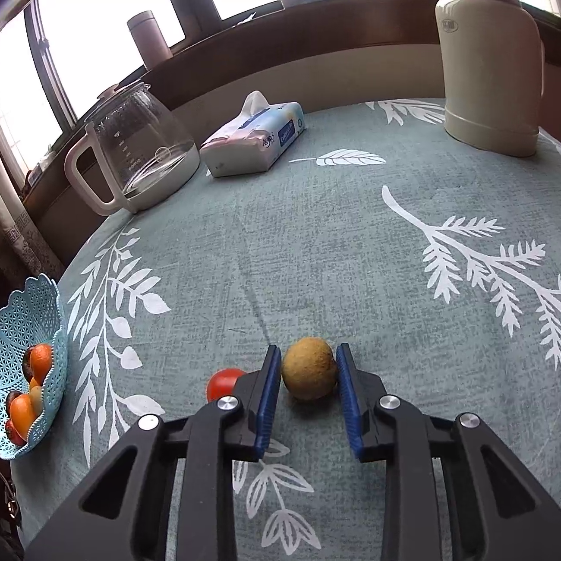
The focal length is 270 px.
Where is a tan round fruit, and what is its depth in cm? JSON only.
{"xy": [309, 369], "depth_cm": 10.8}
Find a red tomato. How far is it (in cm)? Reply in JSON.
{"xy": [220, 386], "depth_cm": 11.2}
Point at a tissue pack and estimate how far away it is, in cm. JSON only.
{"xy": [251, 141], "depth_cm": 25.5}
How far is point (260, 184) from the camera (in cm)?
25.6
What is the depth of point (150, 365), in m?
0.16
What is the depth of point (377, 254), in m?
0.16
